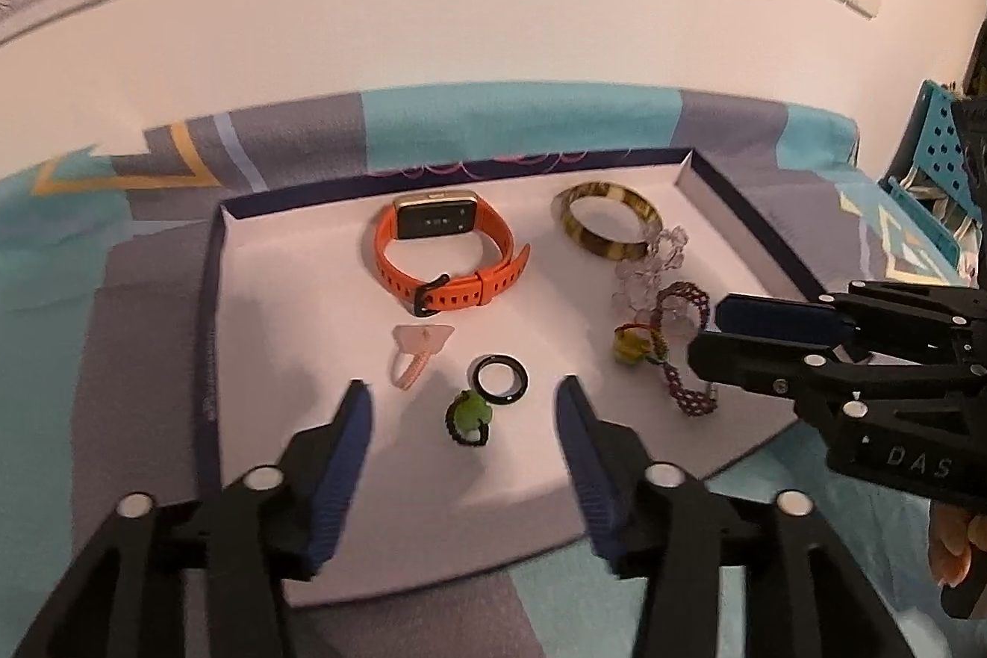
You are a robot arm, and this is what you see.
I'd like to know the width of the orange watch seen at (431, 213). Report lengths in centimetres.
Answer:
6.7
